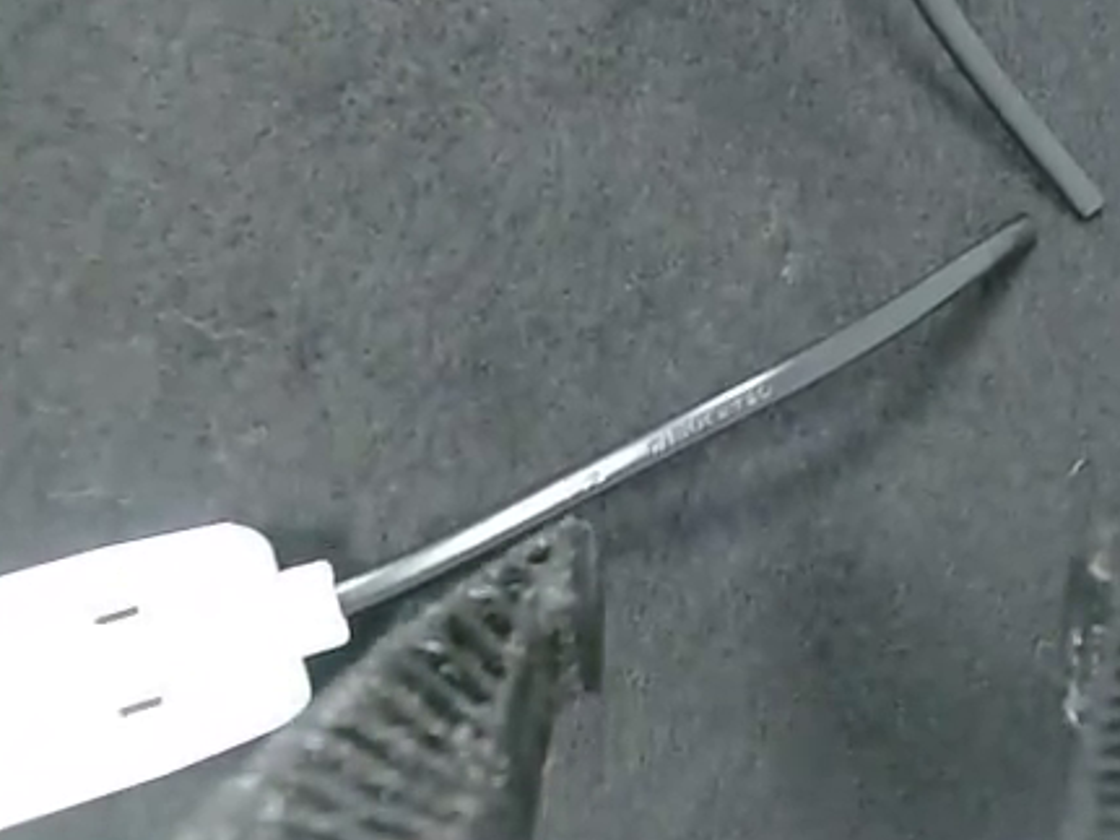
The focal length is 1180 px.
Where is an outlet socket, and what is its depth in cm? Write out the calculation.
Pixel: (89, 680)
Edge pixels: (66, 560), (131, 787)
Size in the image = √((131 - 66)² + (787 - 560)²) = 236 px
Actual size ≈ 3.0 cm
Depth = focal length · actual size / size in the image = 1180 · 3.0 / 236 = 15.0 cm
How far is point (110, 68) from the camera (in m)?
0.182
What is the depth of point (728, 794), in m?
0.173
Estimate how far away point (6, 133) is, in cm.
17.9
